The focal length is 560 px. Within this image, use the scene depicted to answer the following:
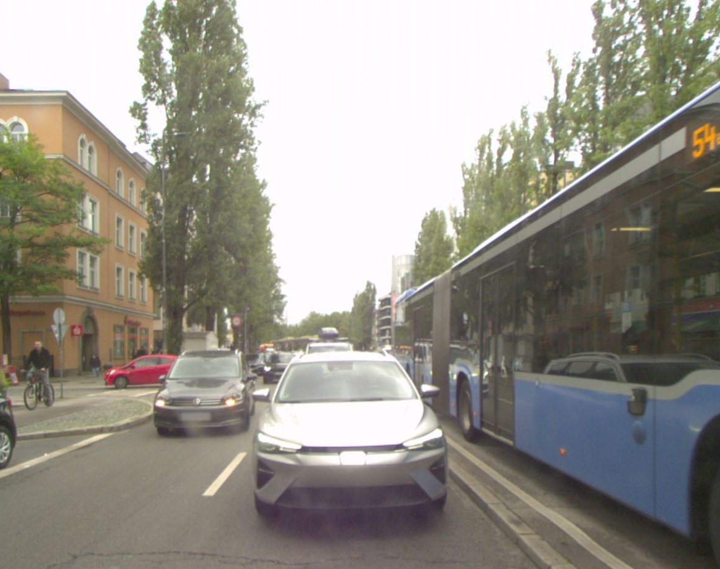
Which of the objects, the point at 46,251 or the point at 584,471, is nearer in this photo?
the point at 584,471

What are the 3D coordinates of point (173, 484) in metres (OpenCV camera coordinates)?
(-2.44, 2.58, 6.84)

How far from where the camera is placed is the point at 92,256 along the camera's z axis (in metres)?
36.6

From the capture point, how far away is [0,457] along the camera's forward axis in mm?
7217

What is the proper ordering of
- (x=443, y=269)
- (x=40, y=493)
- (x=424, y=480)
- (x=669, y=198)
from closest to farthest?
1. (x=669, y=198)
2. (x=424, y=480)
3. (x=40, y=493)
4. (x=443, y=269)

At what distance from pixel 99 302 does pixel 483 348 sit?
35.0 meters

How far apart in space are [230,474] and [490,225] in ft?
178

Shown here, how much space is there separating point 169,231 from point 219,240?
2.90 m

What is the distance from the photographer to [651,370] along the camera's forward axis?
17.4 ft

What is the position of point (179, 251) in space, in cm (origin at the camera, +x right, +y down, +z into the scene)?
(-1096, -185, 3346)

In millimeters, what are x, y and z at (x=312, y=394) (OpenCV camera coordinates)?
(-615, 1376, 6799)

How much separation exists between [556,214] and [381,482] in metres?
2.90

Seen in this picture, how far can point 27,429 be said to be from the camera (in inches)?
451

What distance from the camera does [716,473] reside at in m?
2.98

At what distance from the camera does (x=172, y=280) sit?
34.8 metres

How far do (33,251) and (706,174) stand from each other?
36.5 meters

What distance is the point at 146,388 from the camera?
78.6 feet

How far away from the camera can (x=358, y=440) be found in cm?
464

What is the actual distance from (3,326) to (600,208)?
36245 mm

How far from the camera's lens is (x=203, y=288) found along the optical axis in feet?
117

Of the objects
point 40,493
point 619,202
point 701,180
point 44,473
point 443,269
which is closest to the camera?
point 701,180

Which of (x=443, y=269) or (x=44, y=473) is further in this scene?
(x=443, y=269)

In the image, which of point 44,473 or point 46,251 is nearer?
point 44,473
